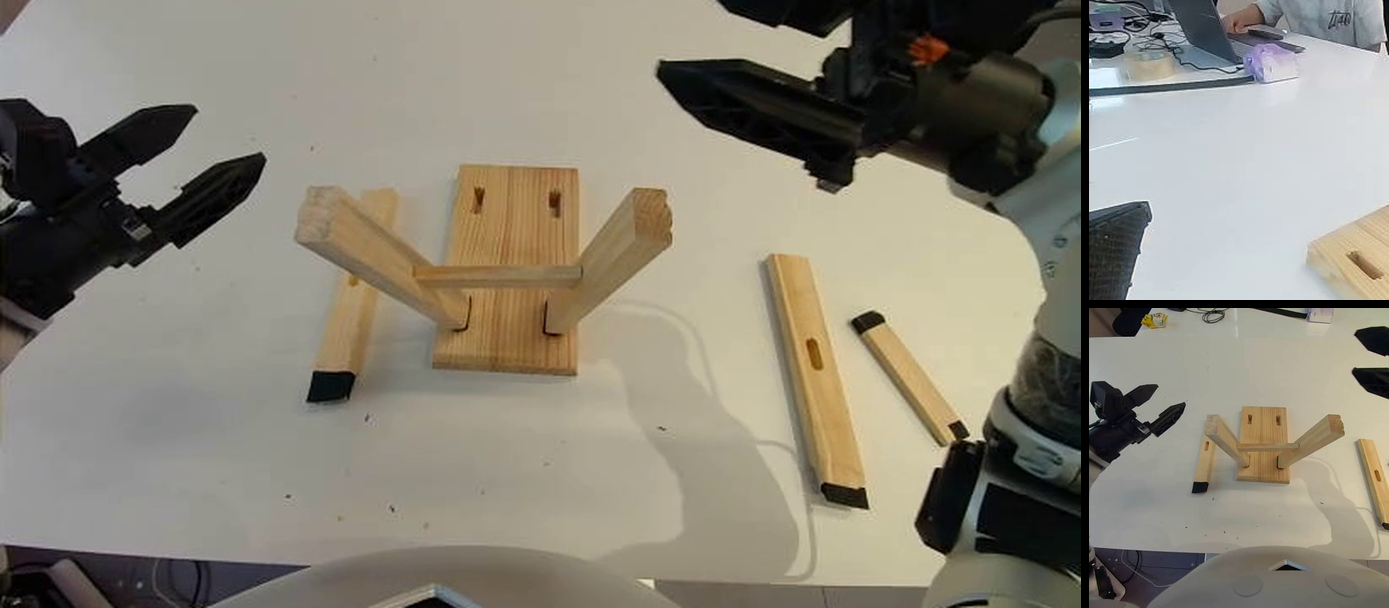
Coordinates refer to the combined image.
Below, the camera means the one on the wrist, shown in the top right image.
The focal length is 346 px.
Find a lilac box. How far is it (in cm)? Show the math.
Pixel: (1270, 61)
Endpoints: (1245, 66), (1296, 59)
Size in the image = sqrt((1296 - 1245)^2 + (66 - 59)^2) = 51 px
Physical size ≈ 11.9 cm
Distance = focal length * physical size / size in the image = 346 * 11.9 / 51 = 80.7 cm
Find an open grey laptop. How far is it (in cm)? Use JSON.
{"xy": [1197, 7], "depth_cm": 89.4}
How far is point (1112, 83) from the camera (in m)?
0.788
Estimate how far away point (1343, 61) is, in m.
0.926
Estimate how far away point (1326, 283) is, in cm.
31.6
